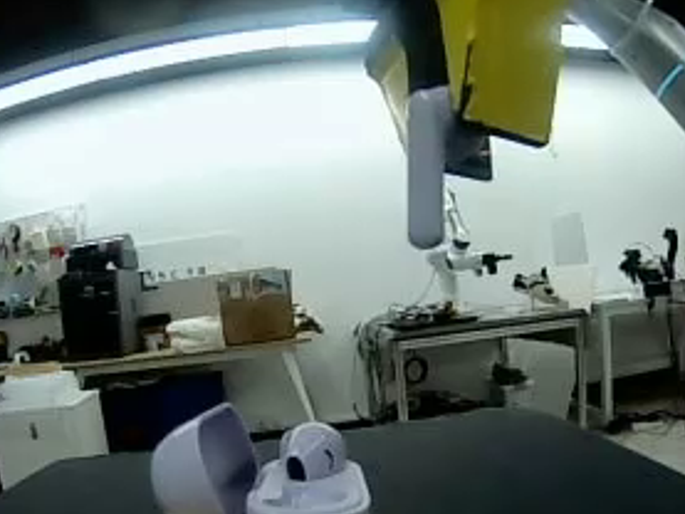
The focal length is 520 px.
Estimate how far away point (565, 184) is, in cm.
309.0
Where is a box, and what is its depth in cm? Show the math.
Position in the image: (258, 295)
Edges: (251, 269), (259, 343)
Apparent size = sqrt((259 - 251)^2 + (343 - 269)^2) = 74 px
Actual size: about 35.1 cm
Depth = focal length * actual size / apparent size = 520 * 35.1 / 74 = 246.6 cm
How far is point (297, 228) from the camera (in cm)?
308.7
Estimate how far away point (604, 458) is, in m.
0.442
